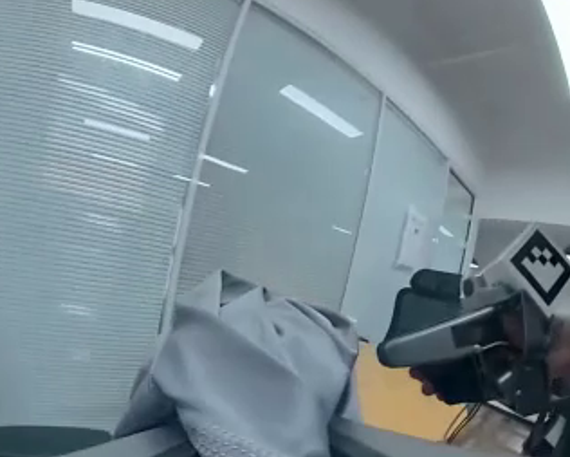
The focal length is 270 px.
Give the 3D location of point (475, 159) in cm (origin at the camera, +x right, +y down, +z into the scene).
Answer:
(207.6, -81.4, 273.7)

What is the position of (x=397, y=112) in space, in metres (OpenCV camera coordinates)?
(0.837, -0.879, 1.970)

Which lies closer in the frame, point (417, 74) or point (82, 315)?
point (82, 315)

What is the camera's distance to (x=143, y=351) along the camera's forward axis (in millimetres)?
1039

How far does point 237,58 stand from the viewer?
50.54 inches

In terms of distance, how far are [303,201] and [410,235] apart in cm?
107.1

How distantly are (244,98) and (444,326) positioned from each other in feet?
4.448

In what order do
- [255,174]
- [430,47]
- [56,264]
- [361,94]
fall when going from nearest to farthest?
[56,264], [255,174], [361,94], [430,47]

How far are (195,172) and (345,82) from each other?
114.0 centimetres

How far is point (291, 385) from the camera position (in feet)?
0.279

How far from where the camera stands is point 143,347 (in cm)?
104.0

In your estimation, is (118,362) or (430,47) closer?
(118,362)

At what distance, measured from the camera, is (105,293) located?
3.165 feet

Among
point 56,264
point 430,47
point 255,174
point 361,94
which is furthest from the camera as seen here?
point 430,47

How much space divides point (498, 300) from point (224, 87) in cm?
135.9

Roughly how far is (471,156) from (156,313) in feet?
10.645

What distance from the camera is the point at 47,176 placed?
851 mm

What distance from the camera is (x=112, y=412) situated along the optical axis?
932mm

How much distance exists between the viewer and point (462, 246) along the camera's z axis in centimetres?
270.0

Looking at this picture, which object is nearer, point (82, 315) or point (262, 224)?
point (82, 315)

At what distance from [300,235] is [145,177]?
82.5 centimetres

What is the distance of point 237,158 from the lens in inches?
50.79

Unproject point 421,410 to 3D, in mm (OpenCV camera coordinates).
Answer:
(409, 510, 640)
